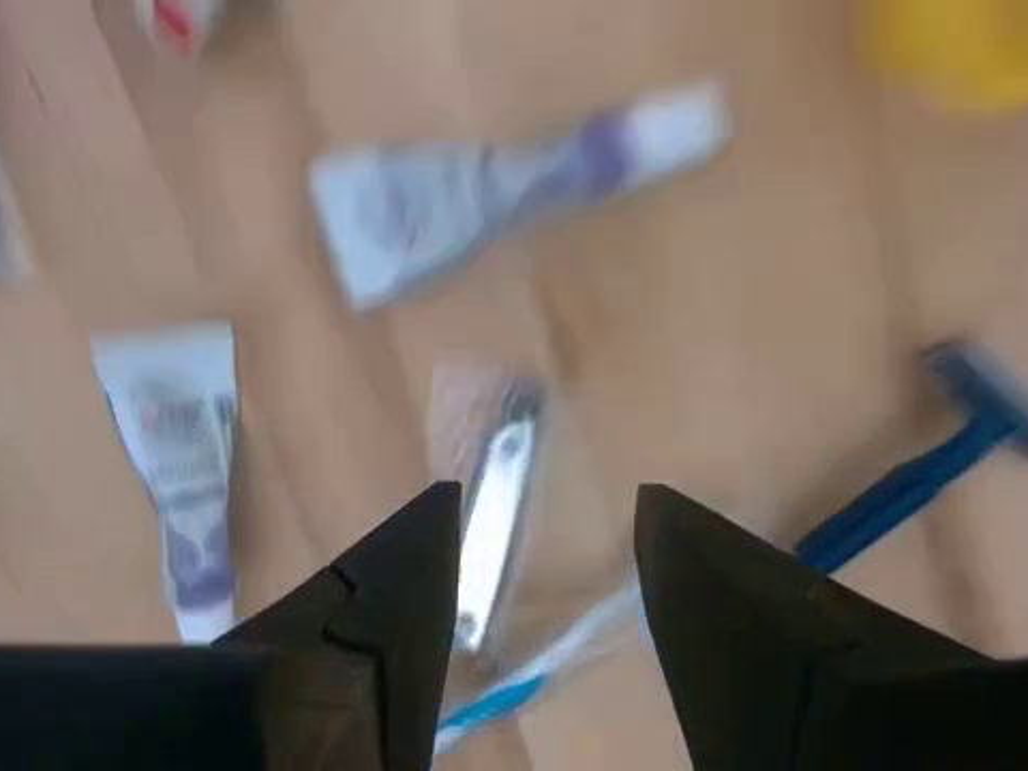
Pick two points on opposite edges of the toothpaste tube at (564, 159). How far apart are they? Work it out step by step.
True size ≈ 10.7 cm
Edge pixels: (326, 239), (725, 106)
Size in pixels = √((725 - 326)² + (239 - 106)²) = 421 px
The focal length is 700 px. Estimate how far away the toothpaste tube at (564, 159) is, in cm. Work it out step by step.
Distance = focal length · true size / size in pixels = 700 · 10.7 / 421 = 17.8 cm
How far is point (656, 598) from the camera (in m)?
0.095
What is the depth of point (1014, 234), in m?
0.168
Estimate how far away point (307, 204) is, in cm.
18.9
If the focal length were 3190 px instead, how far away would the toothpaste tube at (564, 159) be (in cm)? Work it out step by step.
Distance = focal length · true size / size in pixels = 3190 · 10.7 / 421 = 81.1 cm
